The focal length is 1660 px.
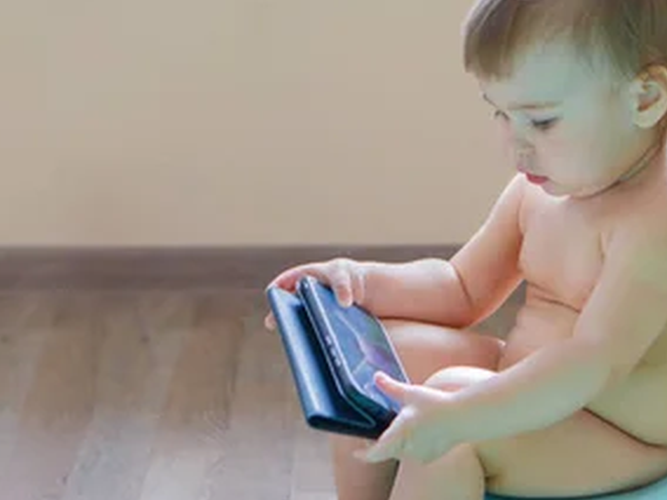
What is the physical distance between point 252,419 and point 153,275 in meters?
0.43

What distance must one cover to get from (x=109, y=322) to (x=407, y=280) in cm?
67

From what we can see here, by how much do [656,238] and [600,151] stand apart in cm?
7

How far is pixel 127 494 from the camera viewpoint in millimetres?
1561

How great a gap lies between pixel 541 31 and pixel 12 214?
3.50ft

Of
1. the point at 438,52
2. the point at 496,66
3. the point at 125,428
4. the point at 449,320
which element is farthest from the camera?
the point at 438,52

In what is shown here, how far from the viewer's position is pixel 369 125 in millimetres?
2047

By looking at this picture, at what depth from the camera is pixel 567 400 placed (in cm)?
120

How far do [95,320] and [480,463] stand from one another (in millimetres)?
859

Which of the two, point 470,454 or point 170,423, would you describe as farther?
point 170,423

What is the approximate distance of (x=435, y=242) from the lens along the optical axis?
209cm

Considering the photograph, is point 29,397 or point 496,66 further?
point 29,397

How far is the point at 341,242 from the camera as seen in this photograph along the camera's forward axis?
6.83 ft

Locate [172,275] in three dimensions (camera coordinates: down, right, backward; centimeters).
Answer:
(3, -20, -210)

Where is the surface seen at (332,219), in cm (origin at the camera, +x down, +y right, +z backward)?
(-4, 0, -208)

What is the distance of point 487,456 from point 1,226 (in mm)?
1021

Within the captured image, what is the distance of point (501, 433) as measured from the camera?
3.92ft

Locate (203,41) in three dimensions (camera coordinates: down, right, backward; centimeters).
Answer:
(-25, -16, -202)

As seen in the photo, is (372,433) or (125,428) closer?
(372,433)

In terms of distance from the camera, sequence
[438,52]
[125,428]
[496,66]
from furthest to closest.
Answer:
[438,52] → [125,428] → [496,66]

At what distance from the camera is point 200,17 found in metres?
2.01

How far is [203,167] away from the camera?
81.3 inches

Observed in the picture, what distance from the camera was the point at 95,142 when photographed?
2.06 m
